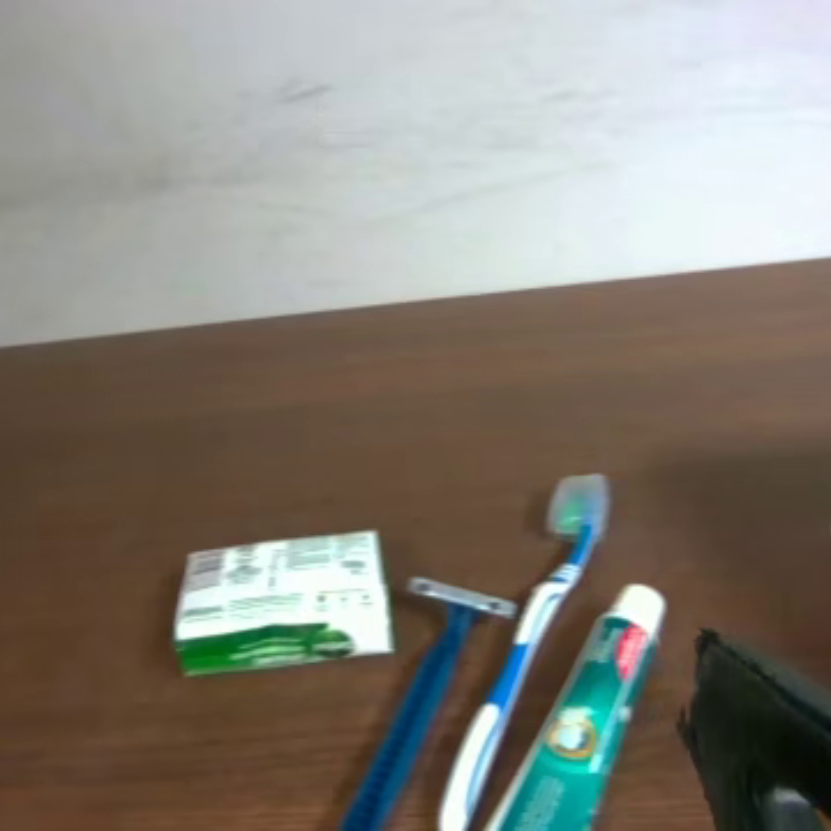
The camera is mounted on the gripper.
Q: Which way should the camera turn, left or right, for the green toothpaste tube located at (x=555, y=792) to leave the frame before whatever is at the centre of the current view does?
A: left
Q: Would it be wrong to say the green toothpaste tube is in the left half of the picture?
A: yes
